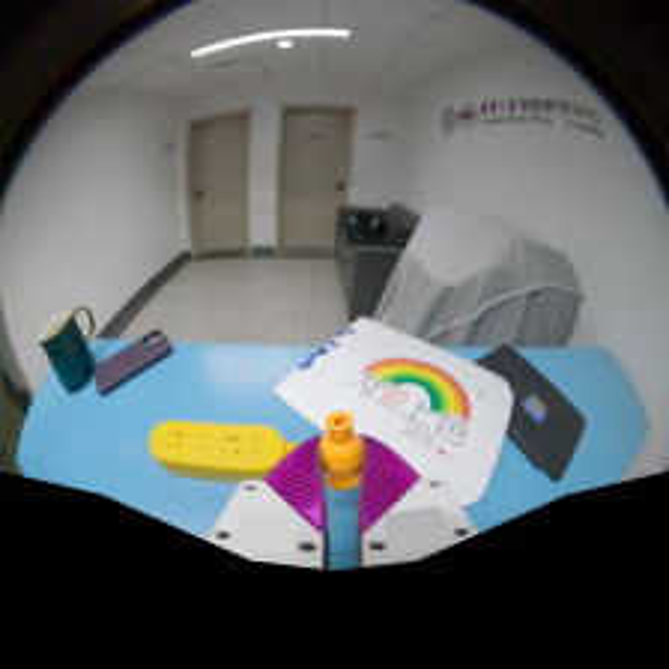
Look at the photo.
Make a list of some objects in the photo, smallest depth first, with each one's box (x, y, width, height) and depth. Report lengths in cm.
yellow power strip: [149, 421, 147, 60]; 22.0 cm
white rainbow drawing board: [275, 317, 239, 188]; 30.4 cm
purple smartphone: [96, 332, 77, 62]; 36.3 cm
gray fabric cover: [373, 206, 209, 140]; 63.0 cm
dark gray sofa: [334, 203, 84, 117]; 157.8 cm
black bag: [346, 212, 39, 33]; 239.2 cm

